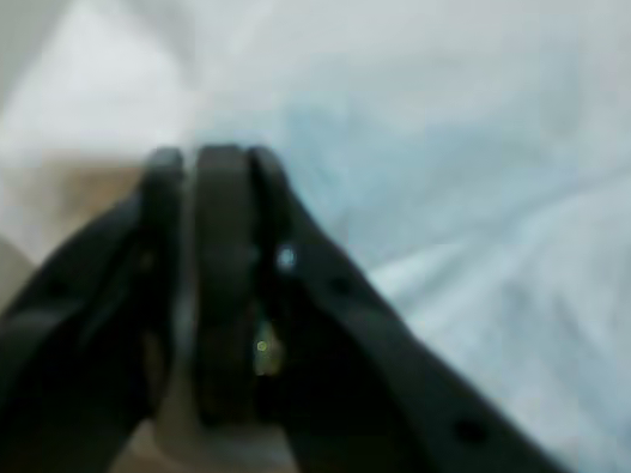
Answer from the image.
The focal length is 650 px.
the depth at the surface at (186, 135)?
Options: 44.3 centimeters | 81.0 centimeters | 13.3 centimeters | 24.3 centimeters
13.3 centimeters
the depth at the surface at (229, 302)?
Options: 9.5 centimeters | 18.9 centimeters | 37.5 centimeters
9.5 centimeters
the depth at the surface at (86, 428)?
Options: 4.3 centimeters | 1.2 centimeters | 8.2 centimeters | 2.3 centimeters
8.2 centimeters
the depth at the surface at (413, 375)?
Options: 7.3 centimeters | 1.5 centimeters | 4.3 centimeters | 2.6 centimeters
7.3 centimeters
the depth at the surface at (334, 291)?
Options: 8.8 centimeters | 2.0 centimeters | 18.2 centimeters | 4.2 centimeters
8.8 centimeters
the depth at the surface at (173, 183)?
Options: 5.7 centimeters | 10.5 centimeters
10.5 centimeters
